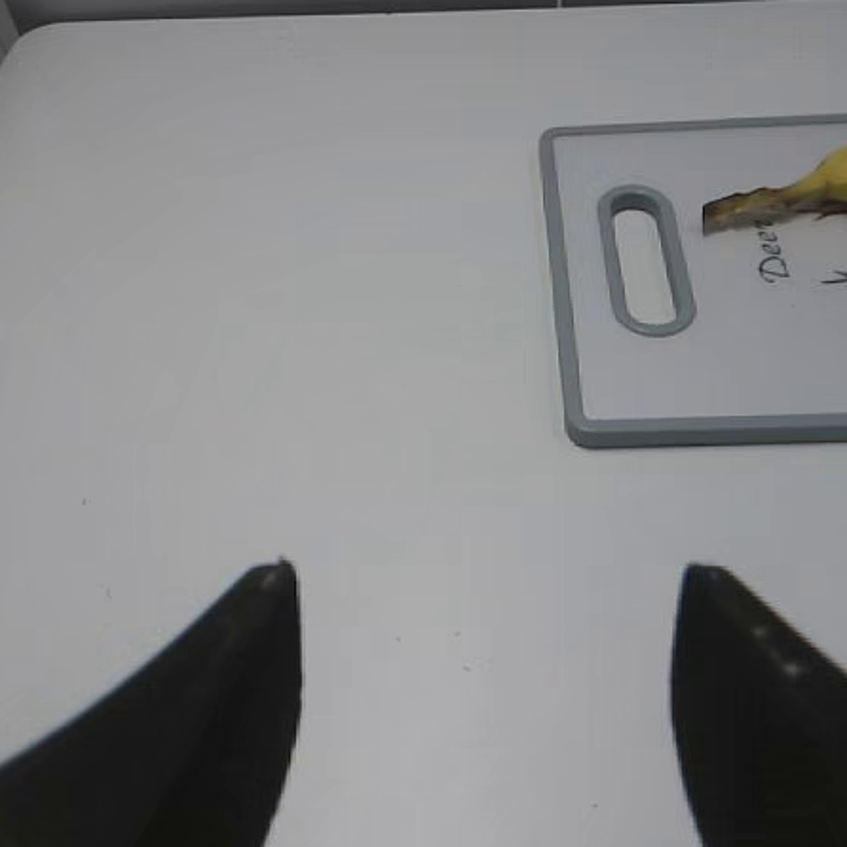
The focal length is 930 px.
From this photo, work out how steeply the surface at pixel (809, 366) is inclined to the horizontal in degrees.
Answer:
1
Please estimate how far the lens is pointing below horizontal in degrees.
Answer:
51
